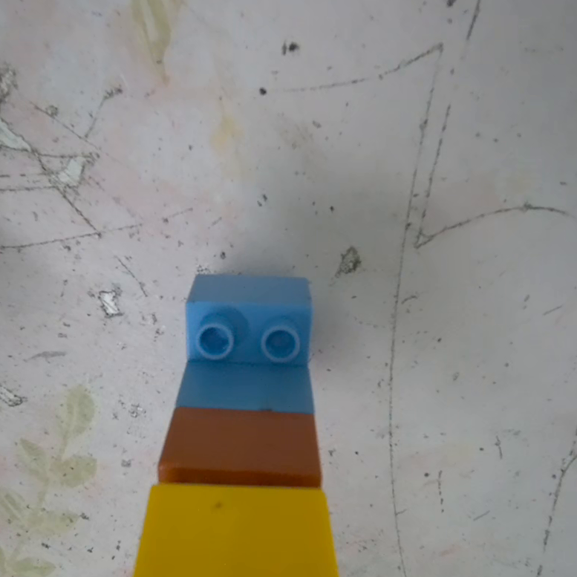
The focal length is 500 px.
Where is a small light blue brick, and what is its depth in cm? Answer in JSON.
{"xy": [245, 313], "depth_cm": 12.3}
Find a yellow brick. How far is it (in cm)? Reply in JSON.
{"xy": [235, 567], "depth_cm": 7.9}
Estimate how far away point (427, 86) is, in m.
0.152
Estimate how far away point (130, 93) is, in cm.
15.9
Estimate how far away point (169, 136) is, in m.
0.163
